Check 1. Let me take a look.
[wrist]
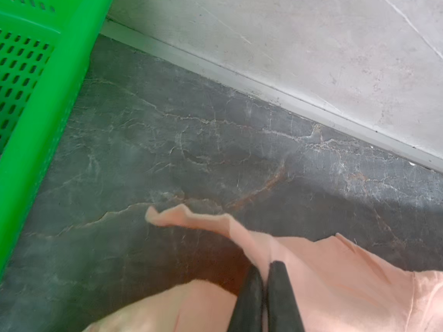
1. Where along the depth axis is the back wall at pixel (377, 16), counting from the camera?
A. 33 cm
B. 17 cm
B
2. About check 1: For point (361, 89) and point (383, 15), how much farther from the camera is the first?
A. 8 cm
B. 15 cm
A
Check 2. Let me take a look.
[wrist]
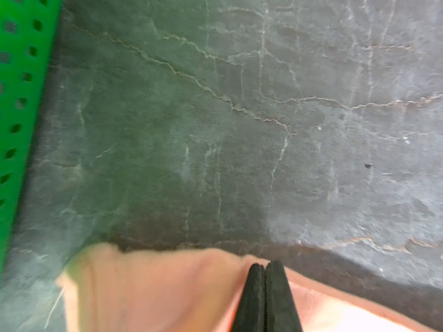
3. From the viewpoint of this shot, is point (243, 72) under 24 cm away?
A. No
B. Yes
B
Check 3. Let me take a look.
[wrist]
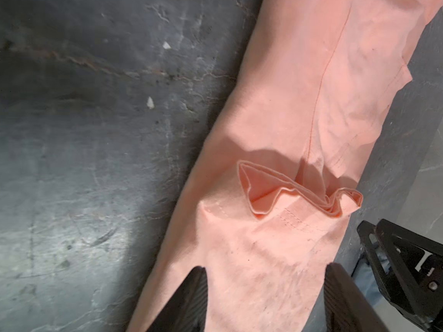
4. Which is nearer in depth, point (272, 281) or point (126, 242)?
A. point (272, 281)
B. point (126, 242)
B
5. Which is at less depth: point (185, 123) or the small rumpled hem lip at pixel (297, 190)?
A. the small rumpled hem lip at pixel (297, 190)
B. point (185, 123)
B
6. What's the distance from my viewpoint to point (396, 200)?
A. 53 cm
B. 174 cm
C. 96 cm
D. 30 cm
A
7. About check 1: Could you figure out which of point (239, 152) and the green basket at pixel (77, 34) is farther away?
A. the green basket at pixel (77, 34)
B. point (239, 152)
B
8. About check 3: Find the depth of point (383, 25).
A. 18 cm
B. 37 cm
A
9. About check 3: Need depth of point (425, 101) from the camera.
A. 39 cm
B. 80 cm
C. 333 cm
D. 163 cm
A
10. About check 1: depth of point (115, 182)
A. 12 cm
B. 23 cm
B
